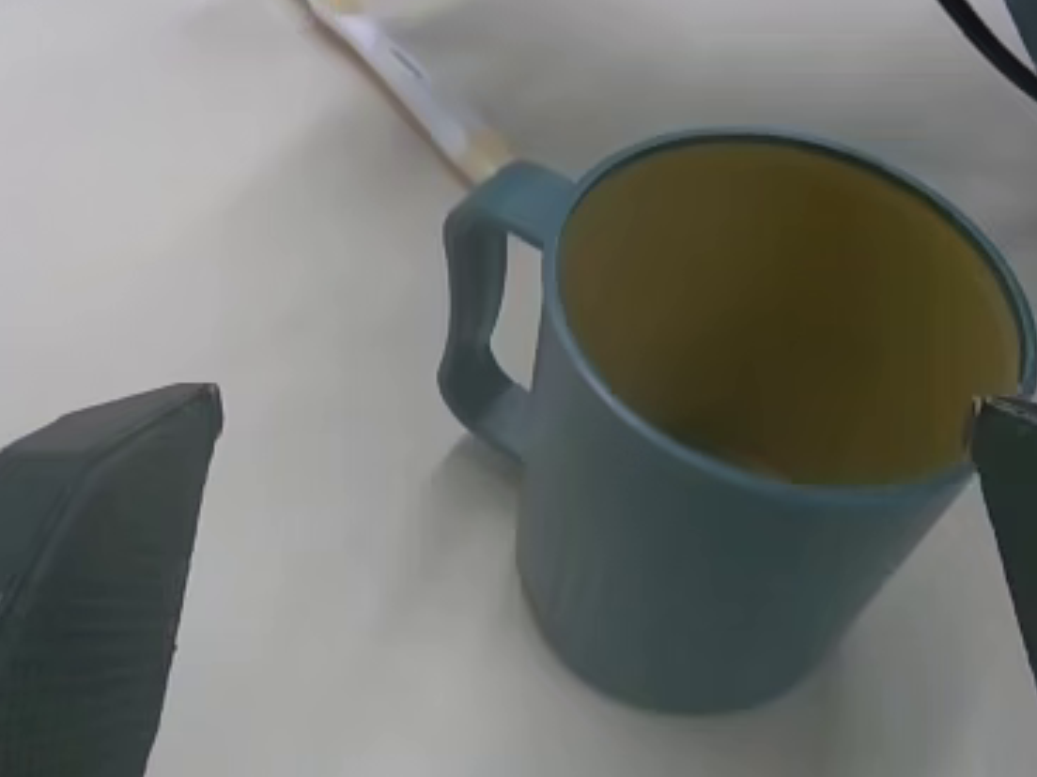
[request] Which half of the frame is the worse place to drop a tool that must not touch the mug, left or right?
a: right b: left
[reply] a
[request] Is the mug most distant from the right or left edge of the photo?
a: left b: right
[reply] a
